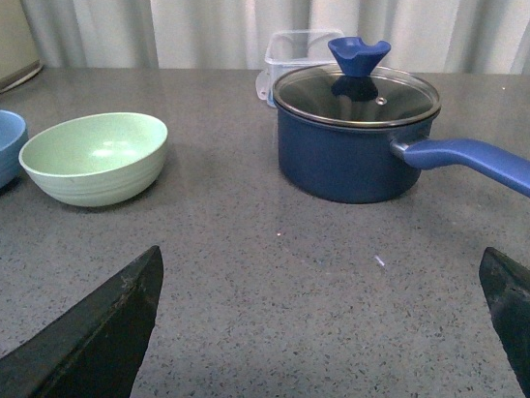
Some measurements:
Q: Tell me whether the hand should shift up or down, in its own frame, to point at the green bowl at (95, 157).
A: down
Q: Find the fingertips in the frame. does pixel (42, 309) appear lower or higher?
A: lower
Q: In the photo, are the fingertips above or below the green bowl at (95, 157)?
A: below
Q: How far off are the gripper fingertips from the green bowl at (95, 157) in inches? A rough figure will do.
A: roughly 16 inches
